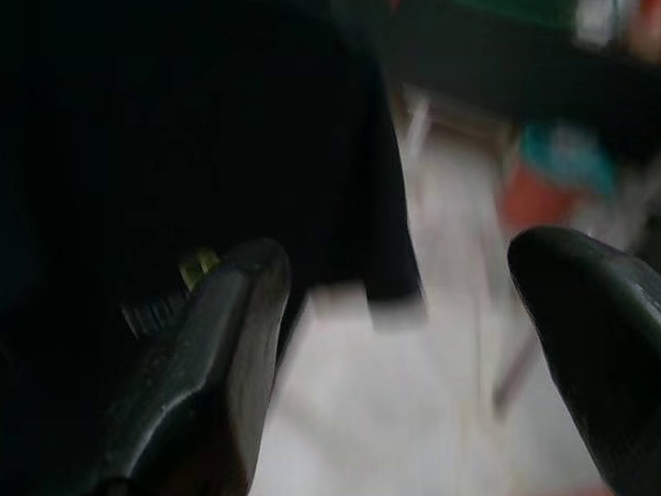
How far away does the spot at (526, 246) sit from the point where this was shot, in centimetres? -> Roughly 9.6 cm from the viewpoint.
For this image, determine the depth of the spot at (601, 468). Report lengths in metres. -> It's 0.072 m away.
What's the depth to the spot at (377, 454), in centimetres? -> Roughly 79.8 cm from the viewpoint.
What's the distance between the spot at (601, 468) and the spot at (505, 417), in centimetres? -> Around 94.4 cm, point to point.
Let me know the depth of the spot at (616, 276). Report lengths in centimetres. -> About 6.9 cm from the camera.
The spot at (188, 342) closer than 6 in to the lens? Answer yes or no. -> yes
